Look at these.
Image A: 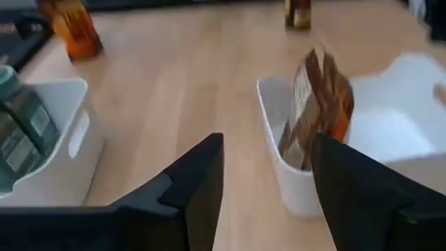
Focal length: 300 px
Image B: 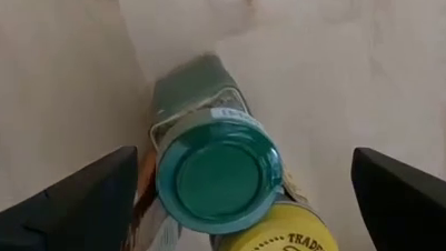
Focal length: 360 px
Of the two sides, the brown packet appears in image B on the left.
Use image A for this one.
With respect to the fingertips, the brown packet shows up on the right side of the frame.
